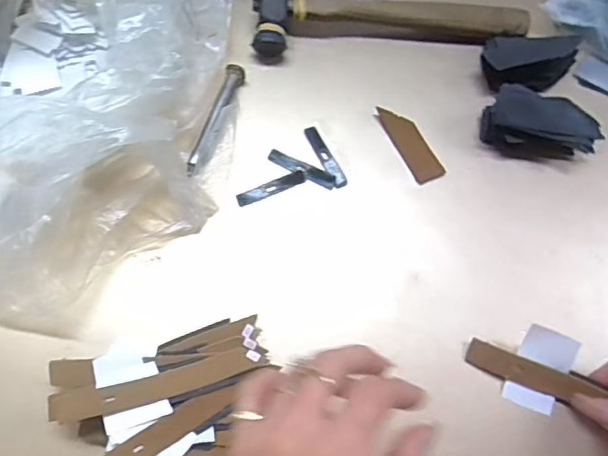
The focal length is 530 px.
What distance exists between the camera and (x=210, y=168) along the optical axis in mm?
388

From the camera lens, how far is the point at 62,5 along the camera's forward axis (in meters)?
0.397

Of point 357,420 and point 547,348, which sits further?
point 547,348

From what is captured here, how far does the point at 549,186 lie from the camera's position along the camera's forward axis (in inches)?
16.16

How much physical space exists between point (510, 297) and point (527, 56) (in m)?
0.190

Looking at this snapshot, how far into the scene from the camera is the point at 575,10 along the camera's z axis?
1.480 ft

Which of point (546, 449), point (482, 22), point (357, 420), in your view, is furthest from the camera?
point (482, 22)

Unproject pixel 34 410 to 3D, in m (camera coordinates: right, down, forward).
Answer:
(-0.169, 0.115, 0.321)

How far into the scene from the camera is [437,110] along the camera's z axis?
433mm

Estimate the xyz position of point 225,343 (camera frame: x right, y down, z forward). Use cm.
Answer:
(-5.1, 7.5, 34.4)

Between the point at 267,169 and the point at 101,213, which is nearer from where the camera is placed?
the point at 101,213

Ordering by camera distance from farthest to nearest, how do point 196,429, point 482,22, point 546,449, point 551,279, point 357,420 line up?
point 482,22, point 551,279, point 546,449, point 196,429, point 357,420

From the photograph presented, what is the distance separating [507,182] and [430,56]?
0.122 m

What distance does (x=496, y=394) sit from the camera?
1.170ft

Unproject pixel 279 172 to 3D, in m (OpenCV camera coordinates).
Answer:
(-0.019, -0.041, 0.395)

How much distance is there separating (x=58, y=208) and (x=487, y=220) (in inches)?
11.62

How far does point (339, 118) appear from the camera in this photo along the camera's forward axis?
42.4 cm

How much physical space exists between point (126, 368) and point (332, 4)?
0.312m

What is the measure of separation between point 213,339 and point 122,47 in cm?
20.0

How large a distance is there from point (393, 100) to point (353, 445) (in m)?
0.292

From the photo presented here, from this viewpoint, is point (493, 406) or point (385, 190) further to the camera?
point (385, 190)

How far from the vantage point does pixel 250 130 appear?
0.406m

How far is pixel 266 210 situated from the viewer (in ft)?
1.269
